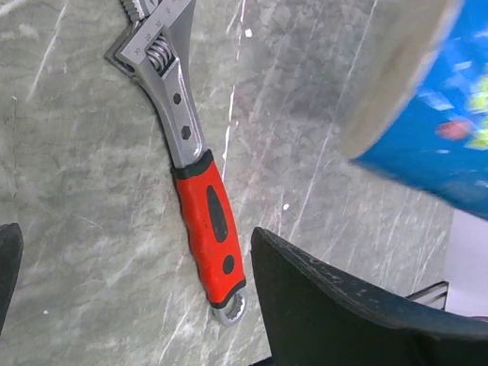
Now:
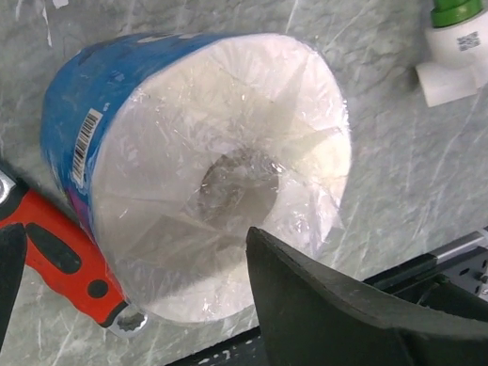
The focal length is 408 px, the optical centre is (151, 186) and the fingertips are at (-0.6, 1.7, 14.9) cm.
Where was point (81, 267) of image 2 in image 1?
[226, 239]
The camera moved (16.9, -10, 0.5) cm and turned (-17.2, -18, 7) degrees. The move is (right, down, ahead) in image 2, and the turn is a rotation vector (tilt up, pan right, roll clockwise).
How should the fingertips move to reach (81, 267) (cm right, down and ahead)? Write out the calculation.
Match in image 1: (226, 239)
Lens distortion: small
Corrected for the turn = (226, 239) rotated by (17.2, 18, -7) degrees = (373, 94)
Parallax in x = 373 - 81 = 292 px
Pixels from centre = 373 - 151 = 222 px
Depth = (focal length · move right - pixels from centre · move ahead) / parallax = (408 · 16.9 - 222 · 0.5) / 292 = (6895.2 - 111) / 292 = 6784.2 / 292 = 23.2 cm
Right of the camera = (x - centre x) · depth / focal length = (81 - 151) · 23.2 / 408 = -4.0 cm
Down from the camera = (y - centre y) · depth / focal length = (267 - 186) · 23.2 / 408 = 4.6 cm
Offset = (right, down, depth) - fingertips = (-4.0, 4.6, 23.2) - (-0.6, 1.7, 14.9) = (-3.4, 2.9, 8.3) cm
Would closing now pinch that exact spot? no
